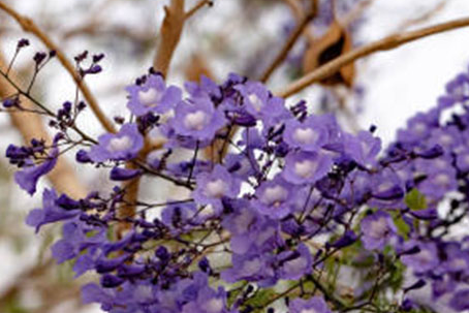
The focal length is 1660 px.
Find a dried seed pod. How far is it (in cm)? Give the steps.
Position in the image: (331, 53)
Opposite edges: (331, 24), (334, 84)
Apparent span = √((334 - 331)² + (84 - 24)²) = 60 px
Actual span ≈ 5.4 cm
Distance = focal length · actual span / apparent span = 1660 · 5.4 / 60 = 149.4 cm
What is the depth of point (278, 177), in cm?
102.6
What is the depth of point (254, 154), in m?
1.054
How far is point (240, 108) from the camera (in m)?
1.046
